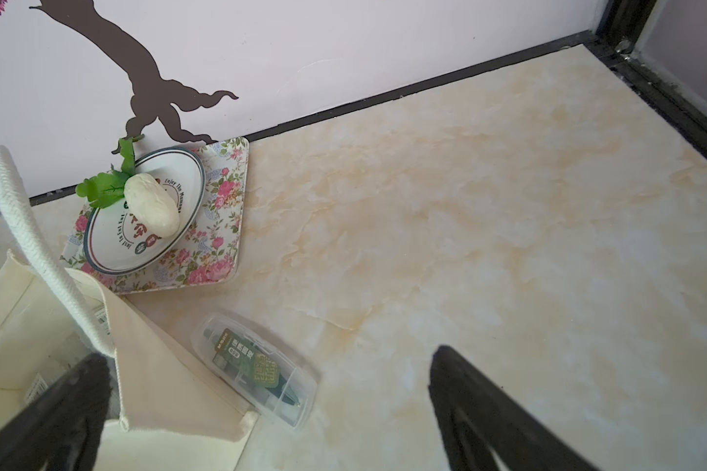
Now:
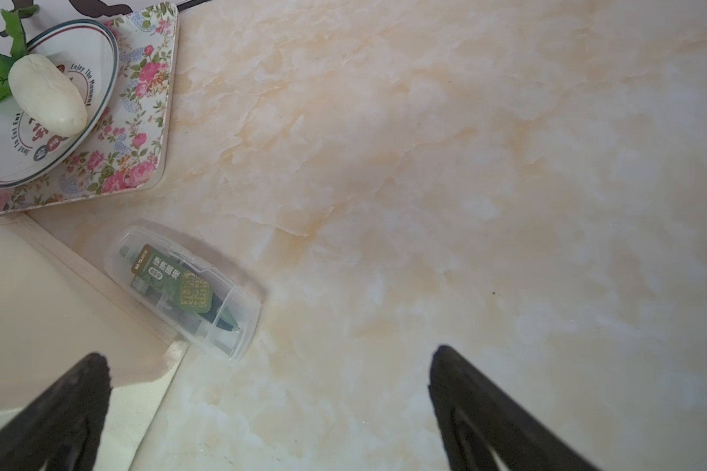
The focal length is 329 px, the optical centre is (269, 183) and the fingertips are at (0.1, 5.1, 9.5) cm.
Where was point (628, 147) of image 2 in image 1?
[599, 275]
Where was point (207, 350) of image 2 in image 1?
[274, 420]
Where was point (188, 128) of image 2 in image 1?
[256, 235]
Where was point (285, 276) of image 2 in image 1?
[335, 362]
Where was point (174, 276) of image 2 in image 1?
[249, 355]
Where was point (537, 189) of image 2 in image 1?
[531, 303]
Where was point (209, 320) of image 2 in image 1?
[276, 395]
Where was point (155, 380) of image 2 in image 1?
[234, 442]
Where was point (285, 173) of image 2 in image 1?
[333, 277]
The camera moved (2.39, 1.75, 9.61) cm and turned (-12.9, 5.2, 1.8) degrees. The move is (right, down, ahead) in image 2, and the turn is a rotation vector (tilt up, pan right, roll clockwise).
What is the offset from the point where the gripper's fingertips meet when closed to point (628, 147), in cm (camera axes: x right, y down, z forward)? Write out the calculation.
Same point in image 1: (599, 275)
Lens distortion: small
With the camera's turn undone = (599, 275) rotated by (12.9, -5.2, -1.8) degrees = (537, 186)
Disparity in x = 537 - 628 = -91 px
Pixels from centre = 537 - 269 = 268 px
Depth = (focal length · move right - pixels from centre · move ahead) / disparity = (329 · 2.39 - 268 · 9.61) / (-91) = (786.31 - 2575.48) / (-91) = -1789.17 / (-91) = 19.7 cm
Right of the camera ≈ 21.6 cm
Down from the camera ≈ -2.0 cm
Offset = (right, down, depth) - fingertips = (21.6, -2.0, 19.7) - (0.1, 5.1, 9.5) = (21.5, -7.1, 10.2) cm
If I closed now, would that point be between the fingertips? no
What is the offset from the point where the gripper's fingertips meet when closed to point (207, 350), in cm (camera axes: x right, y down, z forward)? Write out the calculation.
Same point in image 1: (274, 420)
Lens distortion: small
With the camera's turn undone = (274, 420) rotated by (12.9, -5.2, -1.8) degrees = (251, 322)
Disparity in x = 251 - 207 = 44 px
Pixels from centre = 251 - 269 = -18 px
Depth = (focal length · move right - pixels from centre · move ahead) / disparity = (329 · 2.39 - (-18) · 9.61) / 44 = (786.31 - (-172.98)) / 44 = 959.29 / 44 = 21.8 cm
Right of the camera ≈ -4.1 cm
Down from the camera ≈ 10.4 cm
Offset = (right, down, depth) - fingertips = (-4.1, 10.4, 21.8) - (0.1, 5.1, 9.5) = (-4.2, 5.3, 12.3) cm
If I closed now, would that point be between the fingertips? no
